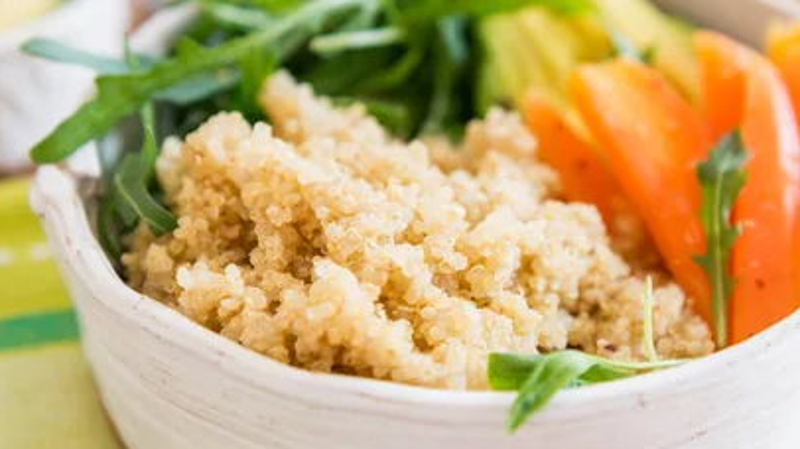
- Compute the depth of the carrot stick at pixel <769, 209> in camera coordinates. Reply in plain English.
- I'd estimate 32.8 cm.
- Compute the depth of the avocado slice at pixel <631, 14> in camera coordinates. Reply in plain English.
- I'd estimate 38.3 cm.
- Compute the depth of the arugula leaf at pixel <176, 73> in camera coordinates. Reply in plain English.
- I'd estimate 34.4 cm.
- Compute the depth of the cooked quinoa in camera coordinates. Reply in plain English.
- I'd estimate 29.5 cm.
